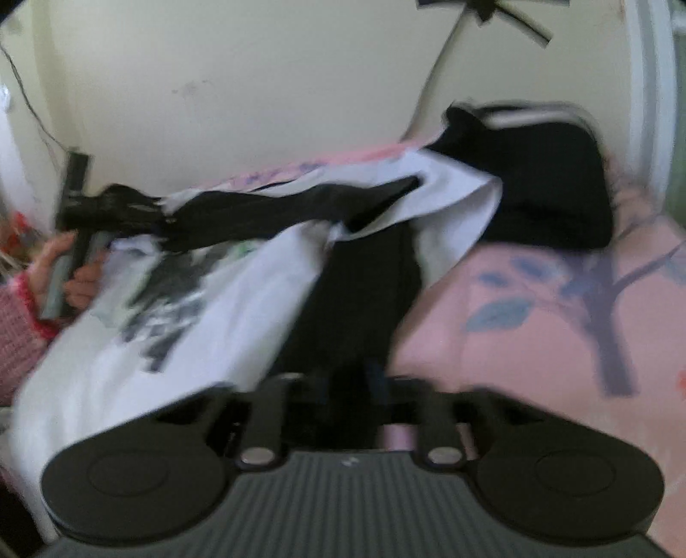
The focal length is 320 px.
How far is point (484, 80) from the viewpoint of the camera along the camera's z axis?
0.37m

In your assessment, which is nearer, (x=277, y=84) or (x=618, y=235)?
(x=618, y=235)

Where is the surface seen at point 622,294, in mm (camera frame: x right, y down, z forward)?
(206, 6, 181)

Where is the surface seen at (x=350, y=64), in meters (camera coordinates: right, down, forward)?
(-0.005, -0.339, 0.402)

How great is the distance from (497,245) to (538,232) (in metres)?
0.04

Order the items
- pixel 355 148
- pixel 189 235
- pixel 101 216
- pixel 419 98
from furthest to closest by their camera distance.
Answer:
pixel 355 148 → pixel 419 98 → pixel 189 235 → pixel 101 216

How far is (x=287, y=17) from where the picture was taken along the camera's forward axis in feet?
1.17

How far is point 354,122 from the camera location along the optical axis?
46.8cm

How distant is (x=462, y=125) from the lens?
302 millimetres

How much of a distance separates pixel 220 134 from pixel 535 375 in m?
0.61

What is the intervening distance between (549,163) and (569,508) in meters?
0.27

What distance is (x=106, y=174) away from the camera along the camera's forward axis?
2.033ft

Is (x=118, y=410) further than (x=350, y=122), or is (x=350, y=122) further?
(x=350, y=122)

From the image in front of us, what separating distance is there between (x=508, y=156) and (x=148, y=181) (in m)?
0.74

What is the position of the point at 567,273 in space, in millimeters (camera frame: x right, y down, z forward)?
(169, -10, 213)

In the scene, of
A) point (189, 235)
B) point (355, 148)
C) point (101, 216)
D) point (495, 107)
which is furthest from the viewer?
point (355, 148)

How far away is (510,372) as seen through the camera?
16.8 cm

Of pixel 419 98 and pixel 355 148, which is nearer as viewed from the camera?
pixel 419 98

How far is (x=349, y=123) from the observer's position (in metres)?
0.47

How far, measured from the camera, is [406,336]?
20.8cm

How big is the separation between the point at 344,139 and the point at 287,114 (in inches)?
4.27

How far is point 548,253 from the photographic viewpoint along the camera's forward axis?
0.23 m

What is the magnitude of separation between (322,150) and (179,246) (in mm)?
290
